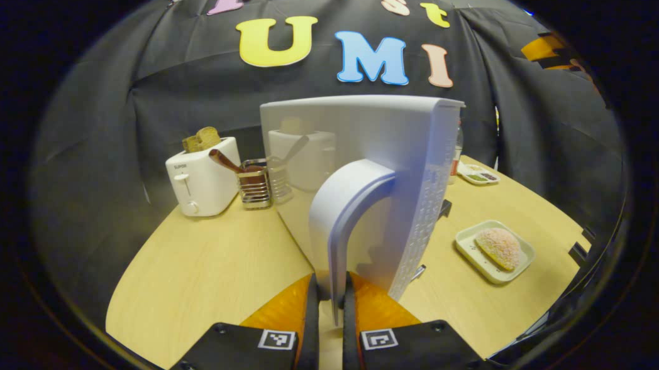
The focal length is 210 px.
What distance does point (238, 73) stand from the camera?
65.4 cm

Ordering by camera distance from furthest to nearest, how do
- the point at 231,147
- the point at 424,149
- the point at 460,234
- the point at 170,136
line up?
the point at 170,136 > the point at 231,147 > the point at 460,234 > the point at 424,149

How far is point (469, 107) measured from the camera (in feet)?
2.97

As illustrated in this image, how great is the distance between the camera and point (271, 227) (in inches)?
16.55

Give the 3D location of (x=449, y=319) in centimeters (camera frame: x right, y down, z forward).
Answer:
(16.7, 21.0, 17.8)

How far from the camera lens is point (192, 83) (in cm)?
59.5

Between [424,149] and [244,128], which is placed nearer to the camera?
[424,149]

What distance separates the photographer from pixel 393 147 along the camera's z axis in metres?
0.09

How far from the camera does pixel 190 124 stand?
0.67 m

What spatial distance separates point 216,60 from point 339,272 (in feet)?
3.12

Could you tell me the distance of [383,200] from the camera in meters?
0.10

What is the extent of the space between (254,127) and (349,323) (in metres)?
0.85

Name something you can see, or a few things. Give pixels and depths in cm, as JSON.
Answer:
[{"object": "stiff door handle", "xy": [345, 212], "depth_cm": 8.3}]

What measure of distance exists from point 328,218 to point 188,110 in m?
0.90

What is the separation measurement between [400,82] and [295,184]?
36.85 inches

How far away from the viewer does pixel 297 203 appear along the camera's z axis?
25.4 cm

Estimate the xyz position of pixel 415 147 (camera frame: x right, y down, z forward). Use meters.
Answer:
(0.036, -0.018, 0.076)
